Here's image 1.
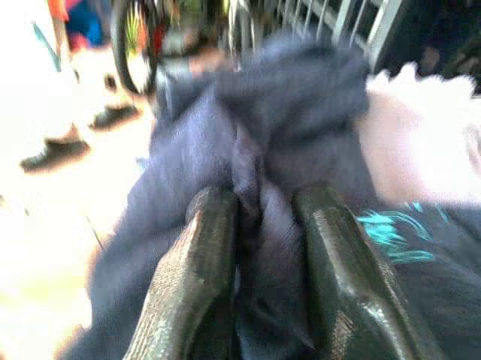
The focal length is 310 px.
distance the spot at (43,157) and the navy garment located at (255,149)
1.148 metres

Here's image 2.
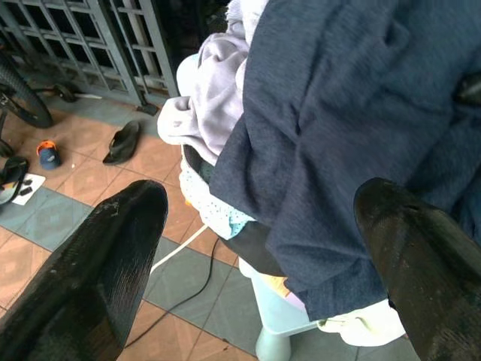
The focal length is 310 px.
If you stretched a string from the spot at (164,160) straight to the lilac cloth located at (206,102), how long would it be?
0.866 metres

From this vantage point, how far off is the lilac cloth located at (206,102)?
0.270 metres

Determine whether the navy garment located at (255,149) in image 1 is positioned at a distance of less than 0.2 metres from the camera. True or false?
true

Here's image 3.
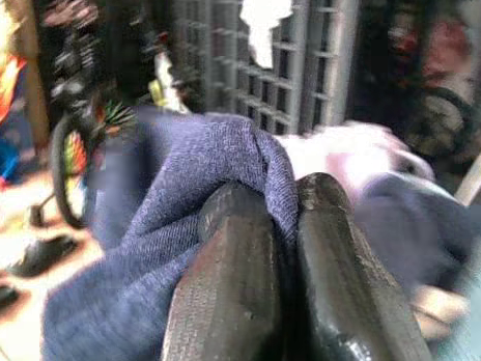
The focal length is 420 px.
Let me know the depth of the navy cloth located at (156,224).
0.100 metres

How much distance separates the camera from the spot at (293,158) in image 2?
0.197 metres

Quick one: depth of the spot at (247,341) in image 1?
0.077 metres

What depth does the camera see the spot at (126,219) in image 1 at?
0.107 metres

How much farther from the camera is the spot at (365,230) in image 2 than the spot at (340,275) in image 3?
0.032 metres

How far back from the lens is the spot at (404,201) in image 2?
0.080 metres

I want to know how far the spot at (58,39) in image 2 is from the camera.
1.165 metres

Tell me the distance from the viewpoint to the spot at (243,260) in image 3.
0.066 metres

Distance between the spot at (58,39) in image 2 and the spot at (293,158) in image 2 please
1.342 metres

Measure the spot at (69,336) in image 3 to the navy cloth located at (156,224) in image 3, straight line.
0.031 metres

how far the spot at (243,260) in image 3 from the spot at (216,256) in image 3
0.005 metres

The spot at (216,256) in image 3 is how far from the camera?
0.068 metres

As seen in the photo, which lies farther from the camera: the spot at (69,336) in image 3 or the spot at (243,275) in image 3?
the spot at (69,336) in image 3

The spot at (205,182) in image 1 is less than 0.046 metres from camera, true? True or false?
false

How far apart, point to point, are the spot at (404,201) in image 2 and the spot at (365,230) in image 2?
0.019 metres

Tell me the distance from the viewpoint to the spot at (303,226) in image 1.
0.075 metres

